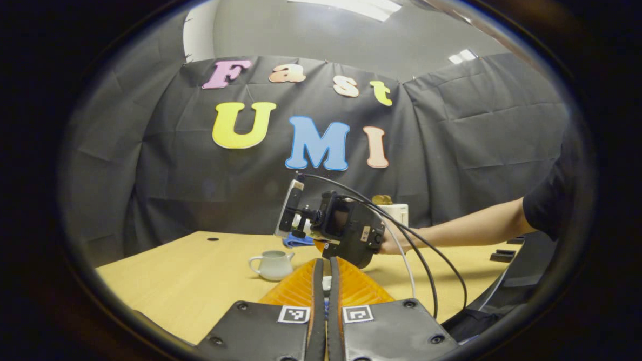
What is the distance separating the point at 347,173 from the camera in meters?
0.983

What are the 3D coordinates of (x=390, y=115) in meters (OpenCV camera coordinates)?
(0.520, -0.565, 1.166)

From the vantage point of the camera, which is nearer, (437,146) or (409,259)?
(409,259)

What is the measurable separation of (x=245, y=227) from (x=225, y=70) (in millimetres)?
1205

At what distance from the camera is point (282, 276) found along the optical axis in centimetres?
36.9

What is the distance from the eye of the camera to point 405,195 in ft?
3.377

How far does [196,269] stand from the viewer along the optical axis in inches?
13.28

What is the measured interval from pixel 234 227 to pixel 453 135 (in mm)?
1423

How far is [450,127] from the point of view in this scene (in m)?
0.866

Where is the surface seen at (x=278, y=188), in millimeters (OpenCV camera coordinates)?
(-216, 44, 859)

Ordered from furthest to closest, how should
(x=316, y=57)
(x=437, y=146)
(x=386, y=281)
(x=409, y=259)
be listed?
(x=316, y=57) > (x=437, y=146) > (x=409, y=259) > (x=386, y=281)

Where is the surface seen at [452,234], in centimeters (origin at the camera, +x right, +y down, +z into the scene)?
(26.4, 12.2, 26.2)

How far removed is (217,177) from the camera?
77.1 centimetres

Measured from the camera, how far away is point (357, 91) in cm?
112.2

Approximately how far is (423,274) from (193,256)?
0.719 meters

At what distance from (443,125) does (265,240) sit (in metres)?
1.326

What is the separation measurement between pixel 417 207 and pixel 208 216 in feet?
3.992

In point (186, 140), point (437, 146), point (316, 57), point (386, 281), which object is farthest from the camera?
point (316, 57)

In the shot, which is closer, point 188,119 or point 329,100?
point 188,119

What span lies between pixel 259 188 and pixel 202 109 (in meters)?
0.660

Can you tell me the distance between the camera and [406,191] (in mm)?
1033

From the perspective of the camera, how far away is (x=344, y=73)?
3.712 ft

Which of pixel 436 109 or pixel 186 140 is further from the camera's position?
pixel 436 109
